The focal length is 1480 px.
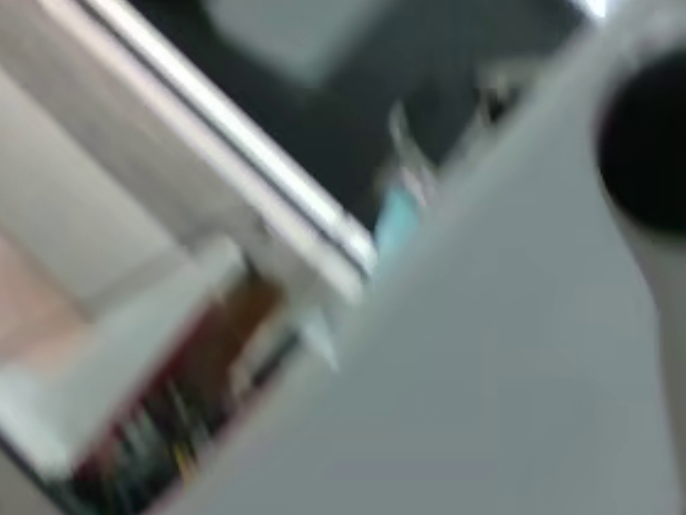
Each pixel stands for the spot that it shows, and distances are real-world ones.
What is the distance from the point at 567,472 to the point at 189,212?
4324mm

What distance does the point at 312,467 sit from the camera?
2.772 feet

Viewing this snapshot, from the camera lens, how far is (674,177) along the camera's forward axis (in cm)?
39.2

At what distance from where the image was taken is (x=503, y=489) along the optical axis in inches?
31.85

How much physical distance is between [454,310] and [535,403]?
69 millimetres

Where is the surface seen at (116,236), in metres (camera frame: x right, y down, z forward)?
(-0.666, -0.060, 4.381)

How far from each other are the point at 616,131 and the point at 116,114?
4824mm

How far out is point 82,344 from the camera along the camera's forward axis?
2.185 m

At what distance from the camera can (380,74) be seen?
16.204ft

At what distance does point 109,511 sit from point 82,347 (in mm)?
244

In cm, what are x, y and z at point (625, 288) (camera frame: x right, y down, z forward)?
(15.2, 1.7, 79.9)

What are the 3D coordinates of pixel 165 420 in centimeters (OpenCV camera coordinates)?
(-25.6, 23.5, 212.8)

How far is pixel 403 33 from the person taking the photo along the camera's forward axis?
4933 mm

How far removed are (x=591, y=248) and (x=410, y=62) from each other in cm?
413.1

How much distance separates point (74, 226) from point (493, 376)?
11.585 feet

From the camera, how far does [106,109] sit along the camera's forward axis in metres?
5.110

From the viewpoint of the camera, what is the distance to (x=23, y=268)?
3.880 metres

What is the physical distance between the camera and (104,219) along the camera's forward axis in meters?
4.422
